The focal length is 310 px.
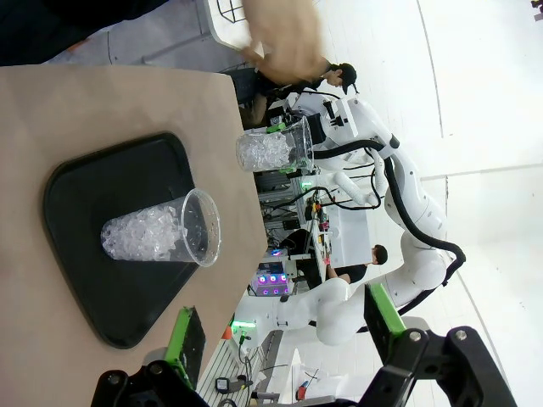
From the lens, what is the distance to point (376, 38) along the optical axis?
128.86 inches

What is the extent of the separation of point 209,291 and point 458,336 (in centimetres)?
61.1

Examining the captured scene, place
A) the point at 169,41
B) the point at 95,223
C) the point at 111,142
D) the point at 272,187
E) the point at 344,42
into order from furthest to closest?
the point at 344,42
the point at 272,187
the point at 169,41
the point at 111,142
the point at 95,223

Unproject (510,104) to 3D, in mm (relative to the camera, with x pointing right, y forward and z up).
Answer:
(3118, 3063, 1550)

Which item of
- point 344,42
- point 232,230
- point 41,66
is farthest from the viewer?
point 344,42

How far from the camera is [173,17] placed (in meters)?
1.98

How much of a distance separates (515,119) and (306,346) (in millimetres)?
4078

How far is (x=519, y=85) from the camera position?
289.5 centimetres

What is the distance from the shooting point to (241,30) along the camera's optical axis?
0.96 m

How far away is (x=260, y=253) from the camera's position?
103.5cm

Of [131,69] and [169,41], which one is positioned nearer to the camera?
[131,69]

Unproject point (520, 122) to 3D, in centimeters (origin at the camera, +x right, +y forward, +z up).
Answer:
(331.5, 310.0, 133.4)

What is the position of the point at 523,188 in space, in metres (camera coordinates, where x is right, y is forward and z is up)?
(3.590, 3.443, 0.457)

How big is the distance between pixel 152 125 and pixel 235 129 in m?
0.42

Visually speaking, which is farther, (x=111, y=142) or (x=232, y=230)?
(x=232, y=230)

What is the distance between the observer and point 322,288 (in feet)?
3.25

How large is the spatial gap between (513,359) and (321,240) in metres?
2.34

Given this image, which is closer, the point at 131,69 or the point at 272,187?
the point at 131,69

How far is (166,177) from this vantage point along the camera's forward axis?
1.750ft

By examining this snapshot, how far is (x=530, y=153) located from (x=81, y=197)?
191.85 inches

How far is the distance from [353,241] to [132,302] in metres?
2.47

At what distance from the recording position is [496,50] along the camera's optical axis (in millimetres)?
2815

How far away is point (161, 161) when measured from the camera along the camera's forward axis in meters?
0.52
